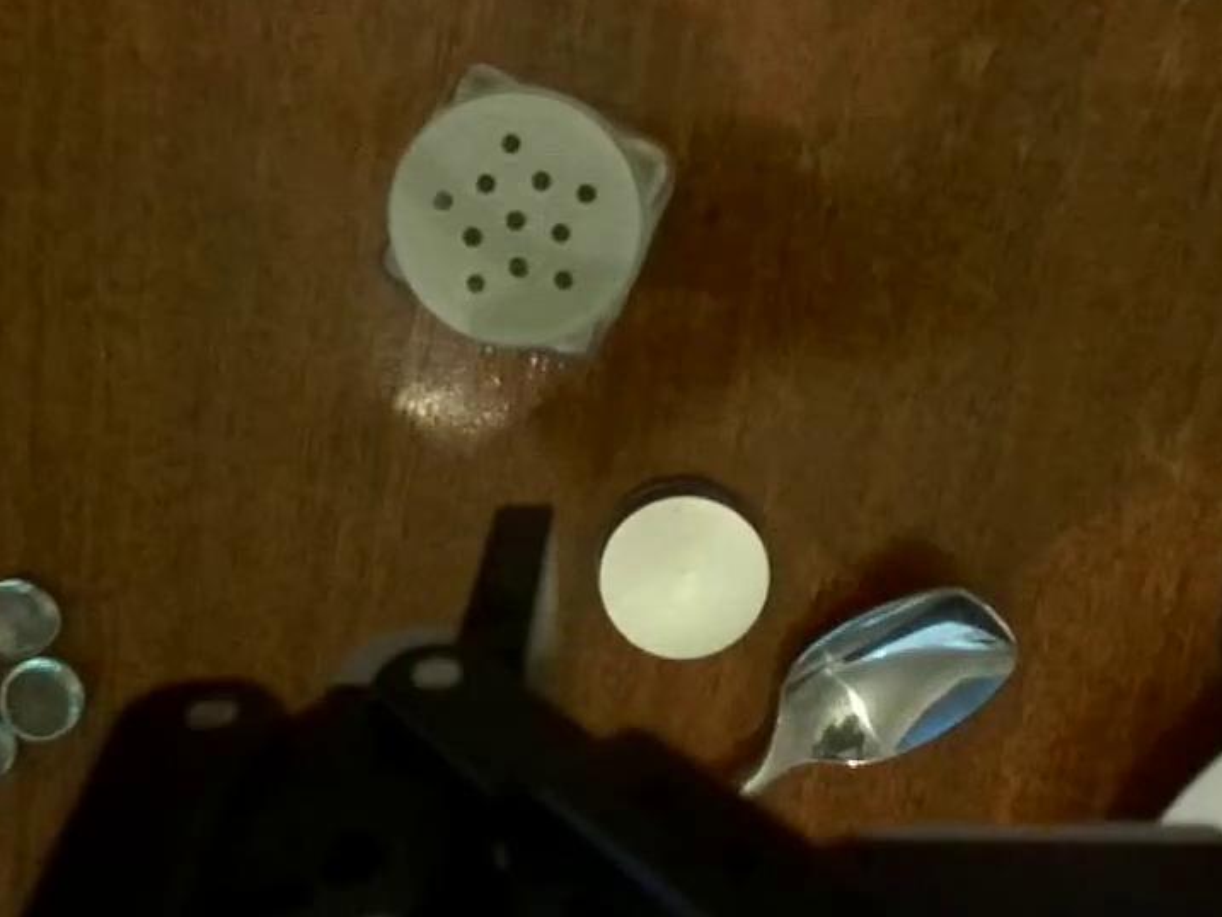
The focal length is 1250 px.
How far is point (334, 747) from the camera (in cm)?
11.1
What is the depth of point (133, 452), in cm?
30.2
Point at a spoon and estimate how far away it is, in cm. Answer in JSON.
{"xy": [904, 675], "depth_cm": 29.9}
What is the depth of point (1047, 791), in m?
0.329
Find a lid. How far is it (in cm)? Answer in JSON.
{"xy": [684, 578], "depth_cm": 30.3}
